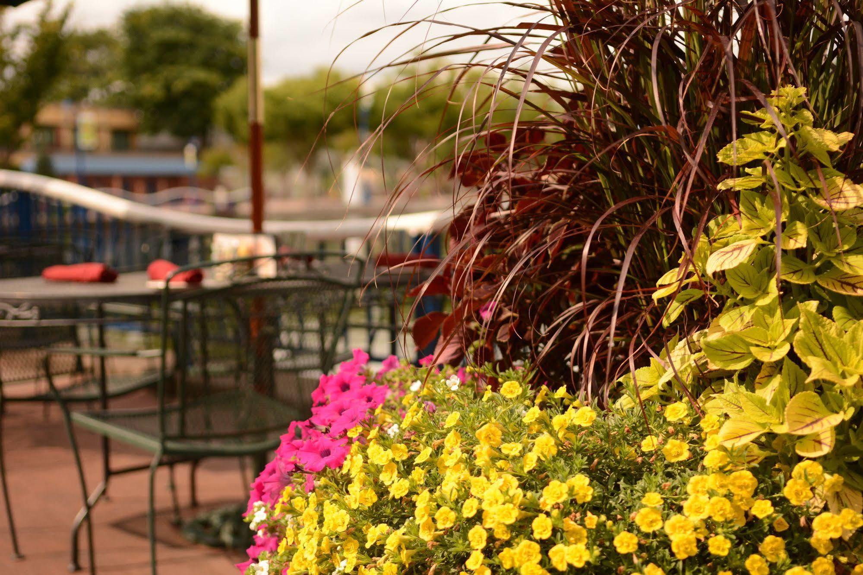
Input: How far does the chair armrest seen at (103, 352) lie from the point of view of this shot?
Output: ~3.293 m
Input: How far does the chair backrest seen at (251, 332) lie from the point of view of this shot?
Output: ~3.281 m
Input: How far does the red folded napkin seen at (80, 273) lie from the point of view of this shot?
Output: ~3.893 m
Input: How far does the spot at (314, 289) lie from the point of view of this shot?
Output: ~3.268 m
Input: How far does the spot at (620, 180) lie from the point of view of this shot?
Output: ~2.366 m
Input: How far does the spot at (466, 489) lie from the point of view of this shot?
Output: ~2.165 m
